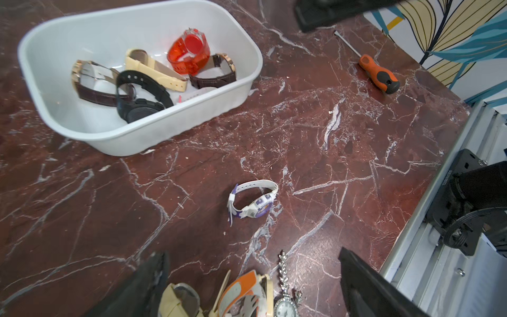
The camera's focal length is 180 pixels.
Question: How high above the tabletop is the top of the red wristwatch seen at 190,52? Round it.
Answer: roughly 4 centimeters

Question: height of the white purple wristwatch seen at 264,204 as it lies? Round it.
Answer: roughly 3 centimeters

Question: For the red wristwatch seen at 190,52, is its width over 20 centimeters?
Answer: no

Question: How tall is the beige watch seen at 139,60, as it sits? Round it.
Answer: roughly 4 centimeters

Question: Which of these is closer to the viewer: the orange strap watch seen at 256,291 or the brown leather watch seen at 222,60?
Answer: the orange strap watch

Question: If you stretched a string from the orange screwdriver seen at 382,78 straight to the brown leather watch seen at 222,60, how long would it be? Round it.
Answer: roughly 33 centimeters

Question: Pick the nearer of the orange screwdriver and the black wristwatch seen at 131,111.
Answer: the black wristwatch

